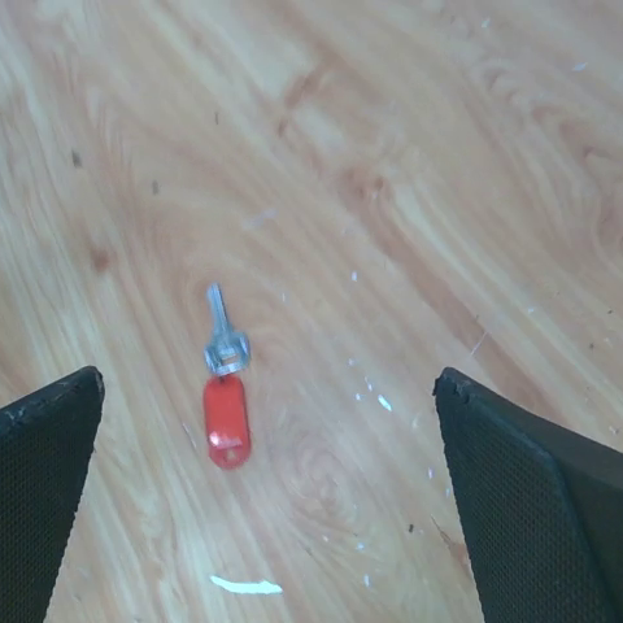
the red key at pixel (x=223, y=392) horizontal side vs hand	left
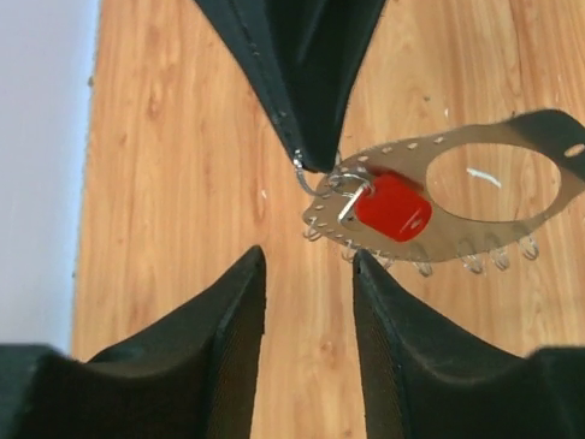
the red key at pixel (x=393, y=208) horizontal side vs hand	right
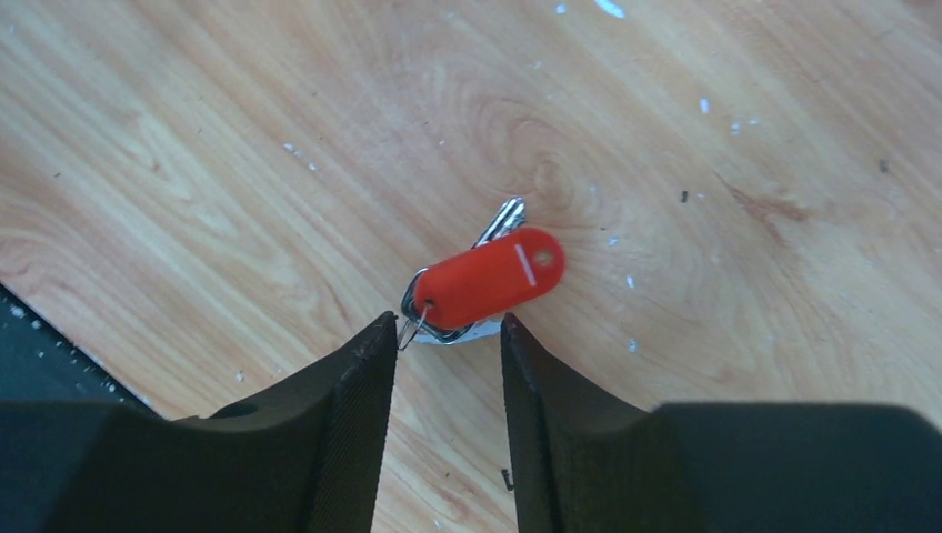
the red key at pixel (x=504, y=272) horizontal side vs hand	right
